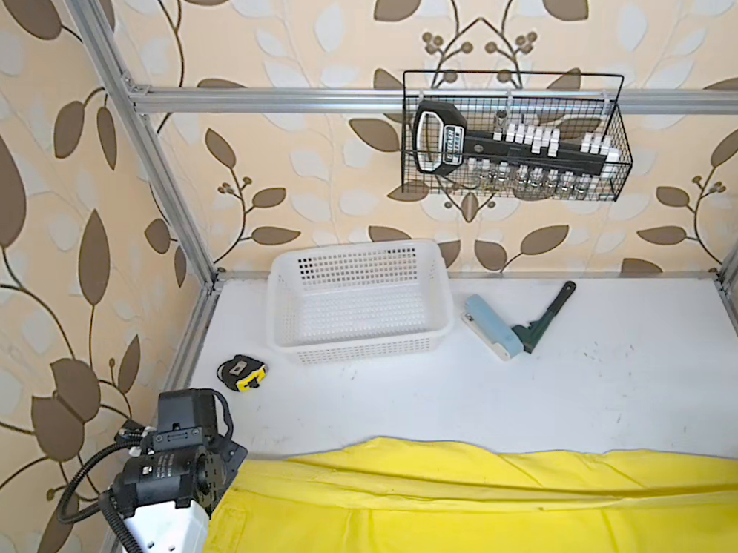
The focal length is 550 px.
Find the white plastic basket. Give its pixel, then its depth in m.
(380, 302), 1.185 m
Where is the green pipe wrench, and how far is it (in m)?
(531, 333), 1.112 m
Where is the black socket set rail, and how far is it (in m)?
(443, 137), 0.860 m
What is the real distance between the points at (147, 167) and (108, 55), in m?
0.201
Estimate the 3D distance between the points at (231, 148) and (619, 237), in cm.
81.3
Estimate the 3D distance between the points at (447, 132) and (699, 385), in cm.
67.1
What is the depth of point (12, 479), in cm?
70.6
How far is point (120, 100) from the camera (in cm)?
92.1
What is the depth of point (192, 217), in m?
1.153
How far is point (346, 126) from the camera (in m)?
0.989
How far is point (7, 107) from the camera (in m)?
0.702
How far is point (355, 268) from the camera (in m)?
1.160
